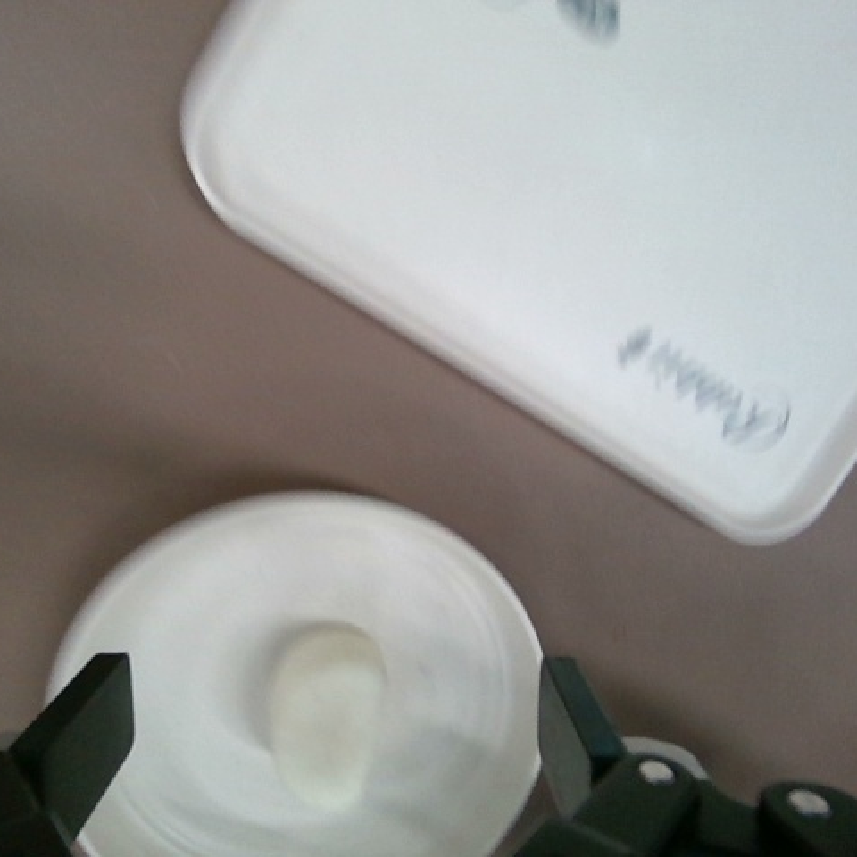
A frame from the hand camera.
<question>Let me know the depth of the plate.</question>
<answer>About 27 cm from the camera.</answer>
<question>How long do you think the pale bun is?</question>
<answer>It's about 8 cm long.</answer>
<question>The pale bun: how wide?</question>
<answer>Just about 5 cm.</answer>
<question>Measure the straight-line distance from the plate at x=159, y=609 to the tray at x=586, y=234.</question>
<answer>About 22 cm, straight-line.</answer>
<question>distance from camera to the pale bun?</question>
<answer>Roughly 28 cm.</answer>
